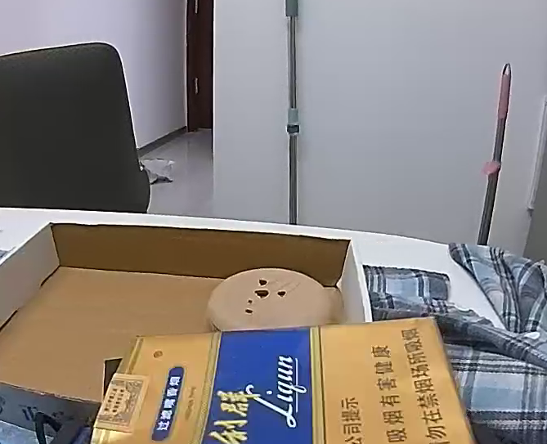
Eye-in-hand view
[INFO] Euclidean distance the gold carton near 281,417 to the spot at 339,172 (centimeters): 135.3
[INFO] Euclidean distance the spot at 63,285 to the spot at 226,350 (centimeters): 27.5
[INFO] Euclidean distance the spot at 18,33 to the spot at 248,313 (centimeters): 246.2
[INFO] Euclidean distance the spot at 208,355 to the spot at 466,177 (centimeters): 134.5
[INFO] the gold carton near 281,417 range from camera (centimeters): 10.5
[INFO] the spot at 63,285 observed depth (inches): 14.1
